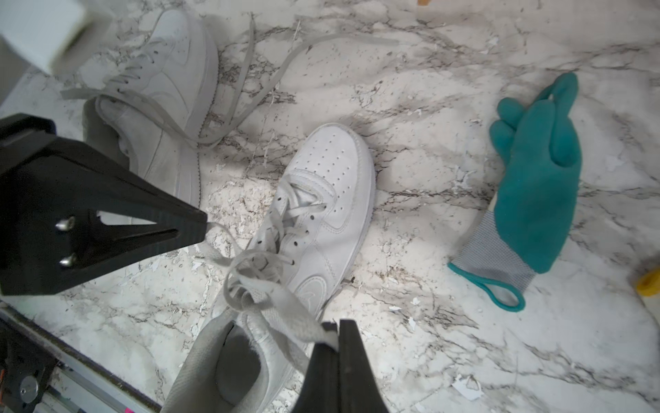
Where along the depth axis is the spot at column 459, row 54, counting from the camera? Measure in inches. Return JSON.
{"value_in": 10.5}
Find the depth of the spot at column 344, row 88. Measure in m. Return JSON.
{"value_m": 0.287}
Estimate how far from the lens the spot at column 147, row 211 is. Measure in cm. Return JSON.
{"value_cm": 11.4}
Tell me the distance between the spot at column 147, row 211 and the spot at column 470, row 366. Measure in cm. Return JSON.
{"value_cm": 28.3}
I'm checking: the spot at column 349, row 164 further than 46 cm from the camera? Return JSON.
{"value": false}
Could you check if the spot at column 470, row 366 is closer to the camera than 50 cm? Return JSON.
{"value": true}
